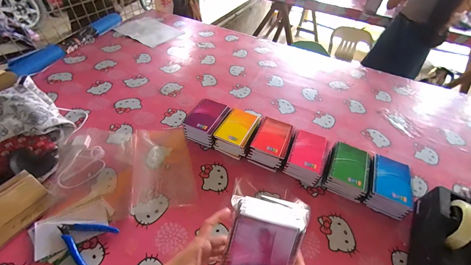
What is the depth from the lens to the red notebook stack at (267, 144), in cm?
64.4
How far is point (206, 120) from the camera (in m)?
0.650
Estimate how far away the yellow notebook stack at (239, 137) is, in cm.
65.8
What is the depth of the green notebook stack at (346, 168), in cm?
59.5
